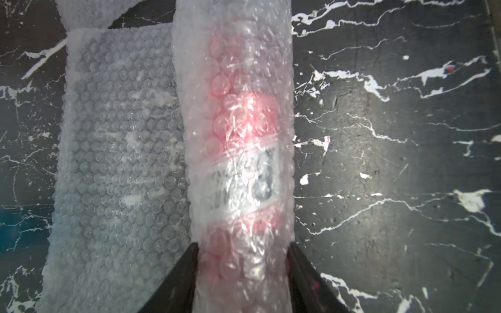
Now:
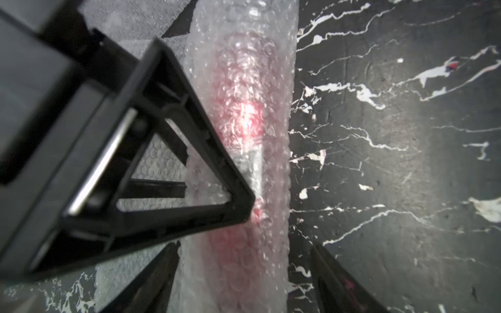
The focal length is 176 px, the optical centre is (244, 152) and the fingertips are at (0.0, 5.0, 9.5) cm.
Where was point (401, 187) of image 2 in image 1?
[398, 177]
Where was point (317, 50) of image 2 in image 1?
[329, 36]
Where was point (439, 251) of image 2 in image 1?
[426, 238]
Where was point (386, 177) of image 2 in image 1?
[385, 167]
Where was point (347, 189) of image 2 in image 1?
[348, 177]
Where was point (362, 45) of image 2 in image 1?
[372, 37]
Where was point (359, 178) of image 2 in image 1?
[360, 167]
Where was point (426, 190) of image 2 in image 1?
[419, 181]
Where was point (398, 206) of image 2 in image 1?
[393, 195]
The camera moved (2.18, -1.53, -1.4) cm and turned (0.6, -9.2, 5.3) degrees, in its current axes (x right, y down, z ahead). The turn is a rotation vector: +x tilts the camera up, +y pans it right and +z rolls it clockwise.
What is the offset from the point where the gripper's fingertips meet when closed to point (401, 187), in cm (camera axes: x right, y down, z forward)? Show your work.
In image 1: (398, 177)
Lens distortion: small
Without the rotation = (398, 177) rotated by (-0.6, 9.2, -5.3) degrees = (459, 165)
Parallax in x = 459 - 401 = 58 px
Pixels from centre = 459 - 244 = 215 px
Depth = (focal length · move right - pixels from centre · move ahead) / parallax = (176 · 2.18 - 215 · (-1.4)) / 58 = (383.68 - (-301)) / 58 = 684.68 / 58 = 11.8 cm
Right of the camera ≈ 10.6 cm
Down from the camera ≈ 2.2 cm
Offset = (right, down, depth) - fingertips = (10.6, 2.2, 11.8) - (0.0, 5.0, 9.5) = (10.6, -2.8, 2.3) cm
Between the fingers? no
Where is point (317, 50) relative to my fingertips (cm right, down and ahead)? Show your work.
In image 1: (329, 36)
Lens distortion: small
Without the rotation = (329, 36) rotated by (-0.6, 9.2, -5.3) degrees = (354, 19)
Parallax in x = 354 - 317 = 37 px
Pixels from centre = 354 - 244 = 110 px
Depth = (focal length · move right - pixels from centre · move ahead) / parallax = (176 · 2.18 - 110 · (-1.4)) / 37 = (383.68 - (-154)) / 37 = 537.68 / 37 = 14.5 cm
Right of the camera ≈ 6.0 cm
Down from the camera ≈ -7.9 cm
Offset = (right, down, depth) - fingertips = (6.0, -7.9, 14.5) - (0.0, 5.0, 9.5) = (6.0, -12.9, 5.0) cm
Between the fingers? no
